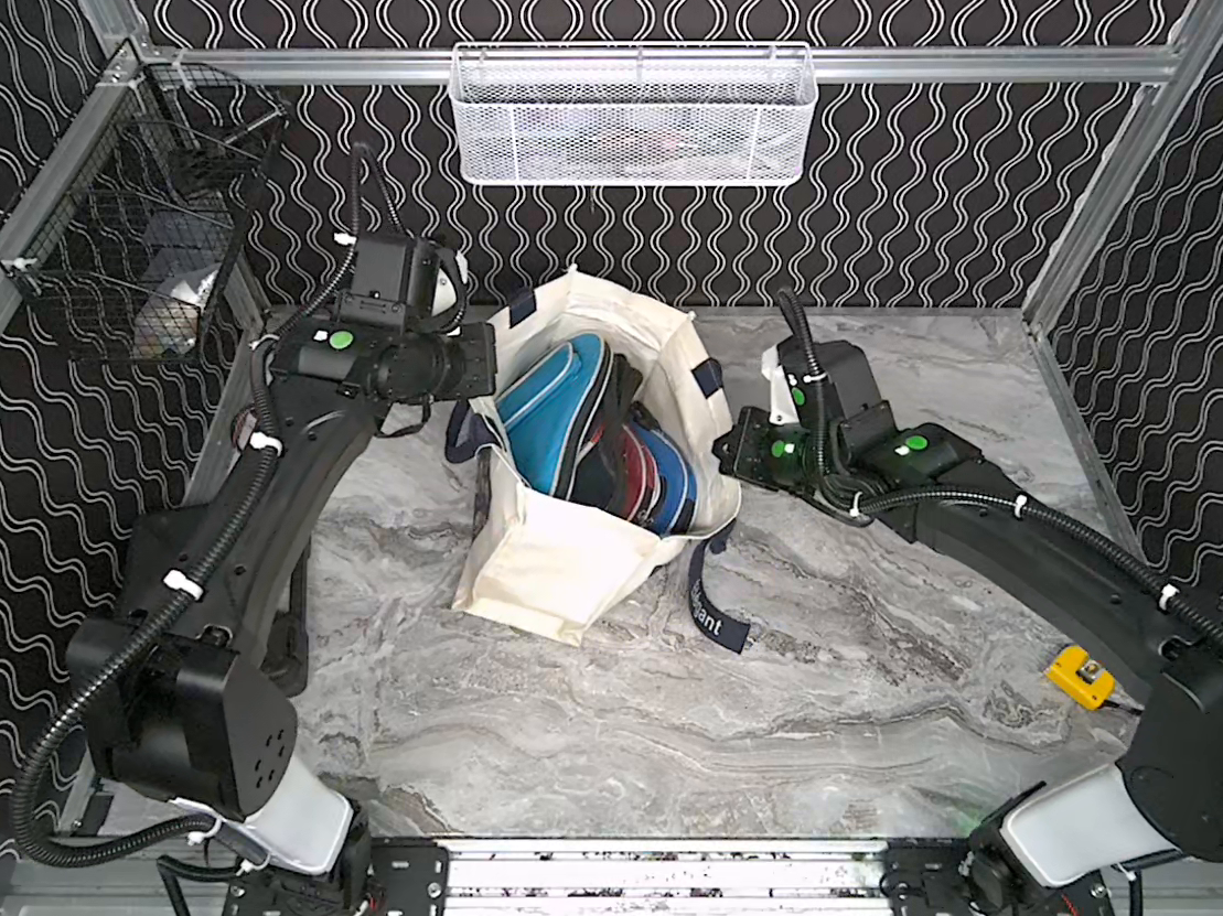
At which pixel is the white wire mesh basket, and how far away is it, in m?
(634, 111), 1.296 m
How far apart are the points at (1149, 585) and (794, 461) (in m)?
0.289
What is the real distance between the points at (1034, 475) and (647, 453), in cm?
52.0
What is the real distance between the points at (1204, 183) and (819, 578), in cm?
62.1
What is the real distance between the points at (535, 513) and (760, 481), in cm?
20.7
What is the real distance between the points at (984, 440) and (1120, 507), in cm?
19.4
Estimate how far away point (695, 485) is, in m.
0.886
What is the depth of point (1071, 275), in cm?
118.3
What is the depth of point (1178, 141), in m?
0.976
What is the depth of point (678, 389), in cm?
90.3
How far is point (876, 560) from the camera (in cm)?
97.4
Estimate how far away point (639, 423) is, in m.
1.003
